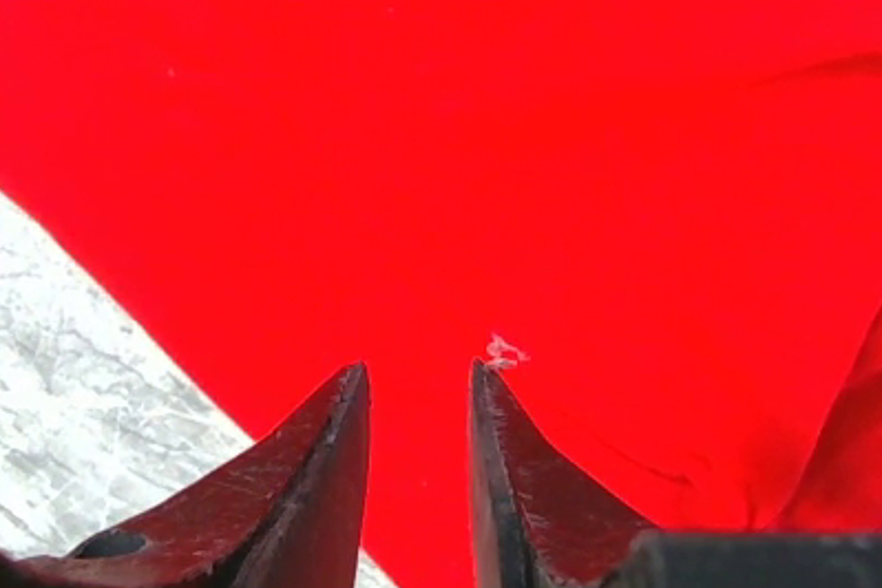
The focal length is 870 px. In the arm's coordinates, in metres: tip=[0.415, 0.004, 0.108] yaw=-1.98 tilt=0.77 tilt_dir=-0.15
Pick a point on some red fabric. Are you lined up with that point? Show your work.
Red fabric: at (690, 80)
Where the gripper would land if lowered straight down: (504, 308)
Offset right in the picture ≈ 0.045 m
Offset up in the picture ≈ 0.058 m
Picture right, in the arm's axes = (cos(yaw), sin(yaw)) = (cos(-1.98), sin(-1.98)) = (-0.398, -0.917)
Picture up, in the arm's axes = (-sin(yaw), cos(yaw)) = (0.917, -0.398)
Move = offset right × picture right + offset up × picture up = 0.045 × (-0.398, -0.917) + 0.058 × (0.917, -0.398) = (0.035, -0.064) m
Goal = tip + move = (0.415, 0.004) + (0.035, -0.064) = (0.450, -0.060) m
Distance to move = √(0.035² + (-0.064)²) = 0.073 m
Lined up (within 0.02 m)? 0.073 ≥ 0.02, so no
